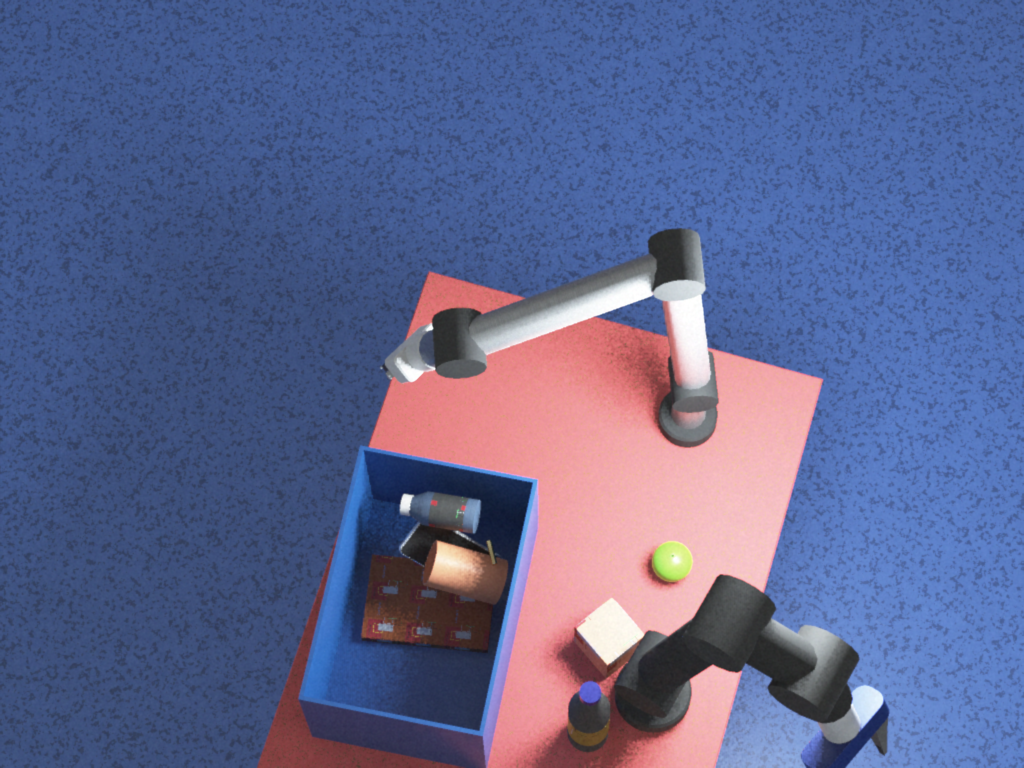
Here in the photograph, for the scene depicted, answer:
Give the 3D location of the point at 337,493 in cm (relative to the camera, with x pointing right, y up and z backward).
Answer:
(-32.0, -20.1, -457.1)

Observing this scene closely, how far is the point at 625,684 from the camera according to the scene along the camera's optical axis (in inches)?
137.81

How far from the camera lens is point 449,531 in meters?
3.631

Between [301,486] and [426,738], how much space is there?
1.155 metres

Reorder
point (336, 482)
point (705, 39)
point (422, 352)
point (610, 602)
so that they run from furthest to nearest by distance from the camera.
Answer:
point (705, 39), point (336, 482), point (610, 602), point (422, 352)

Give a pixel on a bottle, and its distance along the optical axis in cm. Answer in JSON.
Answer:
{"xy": [442, 511], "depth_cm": 356.4}

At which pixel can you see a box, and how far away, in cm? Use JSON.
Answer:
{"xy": [608, 637], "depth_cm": 360.8}

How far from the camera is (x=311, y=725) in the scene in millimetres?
3570

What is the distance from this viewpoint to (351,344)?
4679 mm

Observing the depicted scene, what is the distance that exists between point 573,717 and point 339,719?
1.077 feet

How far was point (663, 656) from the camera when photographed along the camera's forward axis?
3357mm

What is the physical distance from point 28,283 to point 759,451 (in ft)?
5.338

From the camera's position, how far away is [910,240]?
15.563ft

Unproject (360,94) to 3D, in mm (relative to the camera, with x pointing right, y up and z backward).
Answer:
(-296, 566, -4873)

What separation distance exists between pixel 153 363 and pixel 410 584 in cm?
115.2

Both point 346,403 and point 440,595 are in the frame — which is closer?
point 440,595

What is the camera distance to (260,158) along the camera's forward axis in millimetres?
4825

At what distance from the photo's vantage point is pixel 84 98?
192.04 inches

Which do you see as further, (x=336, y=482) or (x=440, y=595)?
(x=336, y=482)
